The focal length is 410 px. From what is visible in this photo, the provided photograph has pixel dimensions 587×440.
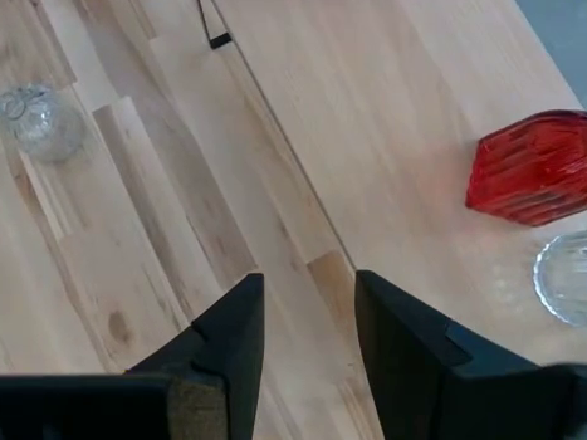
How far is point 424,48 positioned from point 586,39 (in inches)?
57.63

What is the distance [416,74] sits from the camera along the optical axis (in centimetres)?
29.5

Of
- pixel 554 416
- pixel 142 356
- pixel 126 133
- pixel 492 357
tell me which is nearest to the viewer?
pixel 554 416

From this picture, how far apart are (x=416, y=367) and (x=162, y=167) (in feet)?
1.305

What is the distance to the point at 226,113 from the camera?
1.433 ft

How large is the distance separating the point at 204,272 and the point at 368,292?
340mm

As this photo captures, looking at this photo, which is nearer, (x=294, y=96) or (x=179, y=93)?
(x=294, y=96)

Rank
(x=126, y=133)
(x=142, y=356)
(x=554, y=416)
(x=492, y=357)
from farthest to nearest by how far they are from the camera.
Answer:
(x=126, y=133) → (x=142, y=356) → (x=492, y=357) → (x=554, y=416)

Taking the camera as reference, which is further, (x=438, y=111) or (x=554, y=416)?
(x=438, y=111)

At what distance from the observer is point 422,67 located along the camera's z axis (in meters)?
0.296

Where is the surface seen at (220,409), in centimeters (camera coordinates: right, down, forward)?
(-1.0, 2.7, 5.6)

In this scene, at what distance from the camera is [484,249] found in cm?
28.0

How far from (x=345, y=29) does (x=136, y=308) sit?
0.319 m

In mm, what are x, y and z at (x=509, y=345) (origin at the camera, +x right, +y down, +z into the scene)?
(141, 82, 272)

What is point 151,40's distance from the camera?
44.3 centimetres

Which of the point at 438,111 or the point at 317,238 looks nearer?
the point at 438,111

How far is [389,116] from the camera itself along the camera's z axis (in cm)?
29.0

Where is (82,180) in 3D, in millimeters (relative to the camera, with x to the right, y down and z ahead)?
(-224, -42, 419)

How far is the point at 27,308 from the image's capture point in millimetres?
398

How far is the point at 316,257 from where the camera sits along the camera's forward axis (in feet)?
1.381

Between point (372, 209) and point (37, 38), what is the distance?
16.63 inches

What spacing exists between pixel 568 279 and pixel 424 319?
236 millimetres

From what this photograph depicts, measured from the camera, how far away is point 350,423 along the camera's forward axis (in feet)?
1.315
